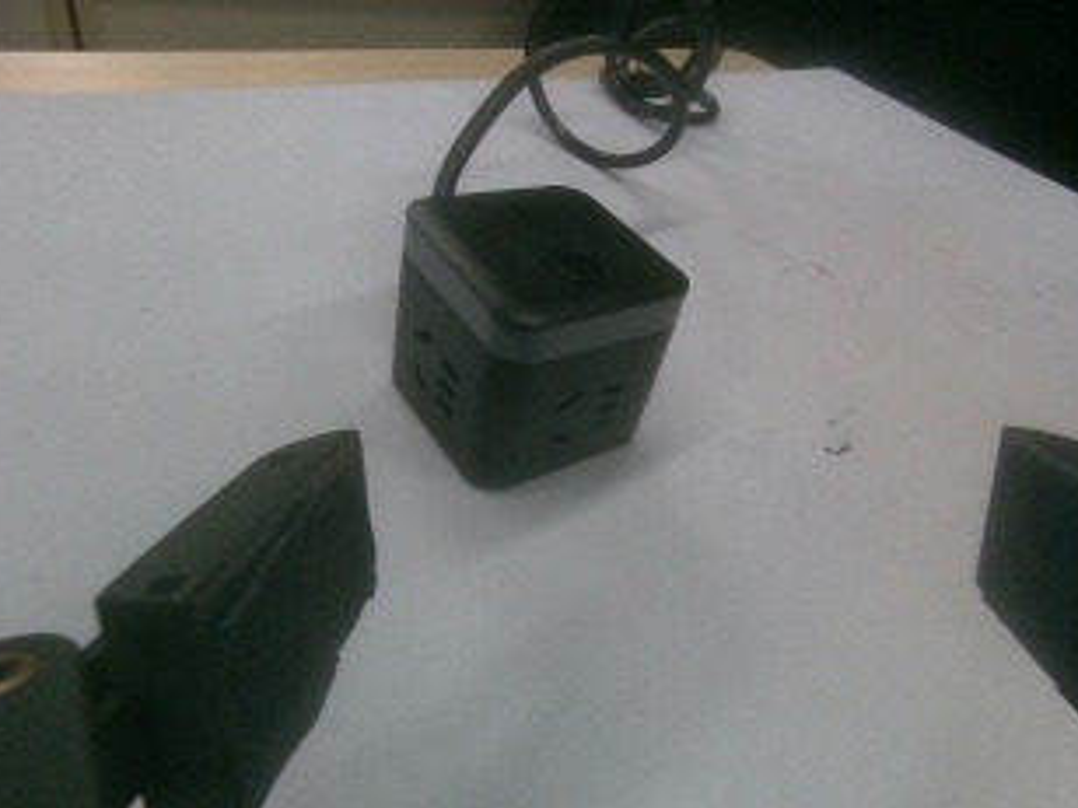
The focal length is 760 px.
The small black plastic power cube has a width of seven centimetres.
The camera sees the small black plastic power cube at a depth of eighteen centimetres.
